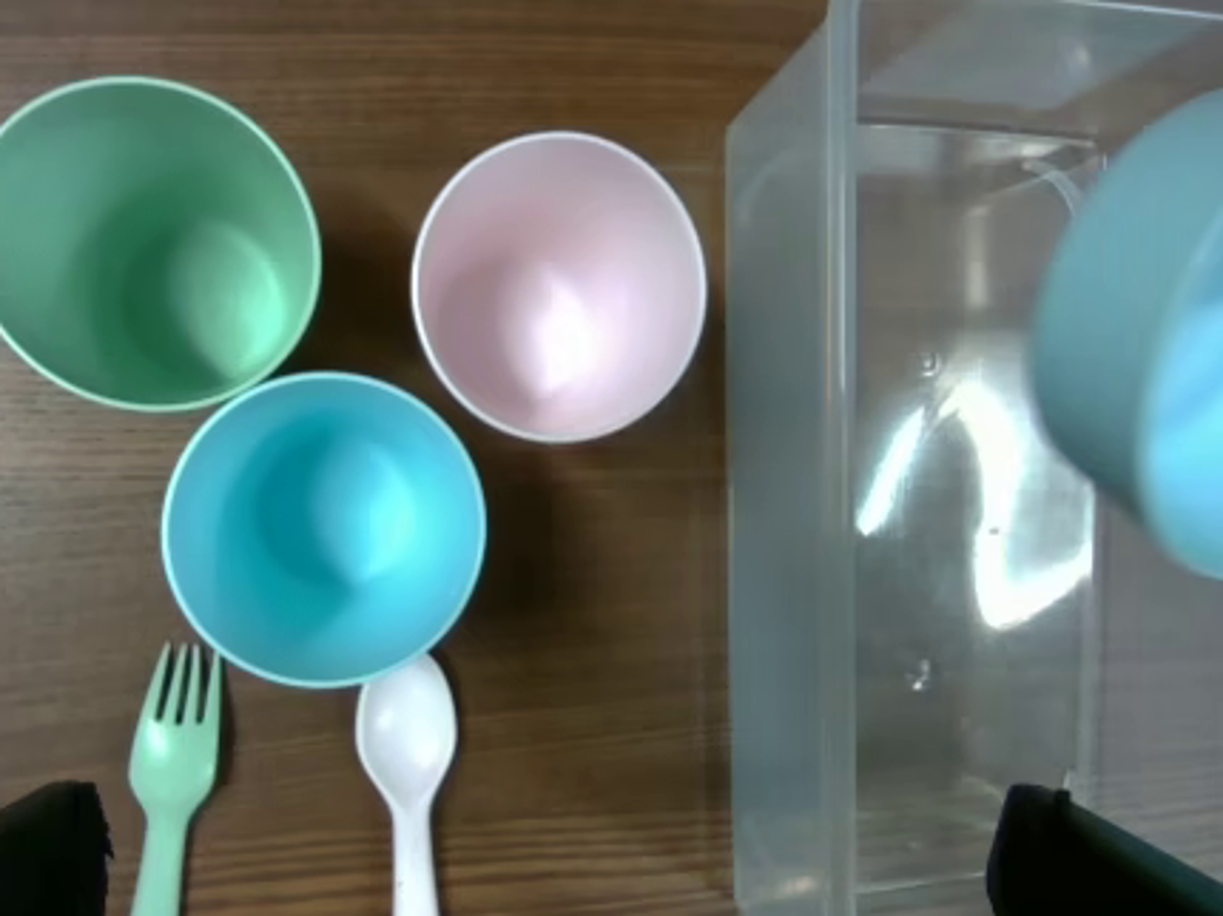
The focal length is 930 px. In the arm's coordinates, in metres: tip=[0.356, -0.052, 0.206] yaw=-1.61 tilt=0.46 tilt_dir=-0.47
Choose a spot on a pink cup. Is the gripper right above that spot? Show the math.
Pink cup: pixel (561, 288)
Spot straight below the gripper: (436, 615)
Gap right in the picture ≈ 0.047 m
Gap up in the picture ≈ 0.098 m
Picture right, in the arm's axes = (cos(yaw), sin(yaw)) = (cos(-1.61), sin(-1.61)) = (-0.039, -0.999)
Picture up, in the arm's axes = (-sin(yaw), cos(yaw)) = (0.999, -0.039)
Move = gap right × picture right + gap up × picture up = 0.047 × (-0.039, -0.999) + 0.098 × (0.999, -0.039) = (0.096, -0.051) m
New position = tip + move = (0.356, -0.052) + (0.096, -0.051) = (0.452, -0.103) m
Length of the move = √(0.096² + (-0.051)²) = 0.109 m
Lined up (within 0.02 m)? 0.109 ≥ 0.02, so no
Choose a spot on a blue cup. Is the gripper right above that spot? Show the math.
Blue cup: pixel (328, 519)
Spot straight below the gripper: (436, 615)
Gap right in the picture ≈ -0.029 m
Gap up in the picture ≈ 0.020 m
Picture right, in the arm's axes = (cos(yaw), sin(yaw)) = (cos(-1.61), sin(-1.61)) = (-0.039, -0.999)
Picture up, in the arm's axes = (-sin(yaw), cos(yaw)) = (0.999, -0.039)
Move = gap right × picture right + gap up × picture up = -0.029 × (-0.039, -0.999) + 0.020 × (0.999, -0.039) = (0.021, 0.028) m
New position = tip + move = (0.356, -0.052) + (0.021, 0.028) = (0.377, -0.024) m
Length of the move = √(0.021² + 0.028²) = 0.035 m
Lined up (within 0.02 m)? 0.035 ≥ 0.02, so no
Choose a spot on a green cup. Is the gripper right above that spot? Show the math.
Green cup: pixel (137, 226)
Spot straight below the gripper: (436, 615)
Gap right in the picture ≈ -0.083 m
Gap up in the picture ≈ 0.108 m
Picture right, in the arm's axes = (cos(yaw), sin(yaw)) = (cos(-1.61), sin(-1.61)) = (-0.039, -0.999)
Picture up, in the arm's axes = (-sin(yaw), cos(yaw)) = (0.999, -0.039)
Move = gap right × picture right + gap up × picture up = -0.083 × (-0.039, -0.999) + 0.108 × (0.999, -0.039) = (0.111, 0.079) m
New position = tip + move = (0.356, -0.052) + (0.111, 0.079) = (0.467, 0.027) m
Length of the move = √(0.111² + 0.079²) = 0.136 m
Lined up (within 0.02 m)? 0.136 ≥ 0.02, so no
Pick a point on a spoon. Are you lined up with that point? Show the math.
Spoon: pixel (402, 709)
Spot straight below the gripper: (436, 615)
Gap right in the picture ≈ -0.004 m
Gap up in the picture ≈ -0.043 m
Picture right, in the arm's axes = (cos(yaw), sin(yaw)) = (cos(-1.61), sin(-1.61)) = (-0.039, -0.999)
Picture up, in the arm's axes = (-sin(yaw), cos(yaw)) = (0.999, -0.039)
Move = gap right × picture right + gap up × picture up = -0.004 × (-0.039, -0.999) + (-0.043) × (0.999, -0.039) = (-0.043, 0.006) m
New position = tip + move = (0.356, -0.052) + (-0.043, 0.006) = (0.313, -0.046) m
Length of the move = √((-0.043)² + 0.006²) = 0.043 m
Lined up (within 0.02 m)? 0.043 ≥ 0.02, so no
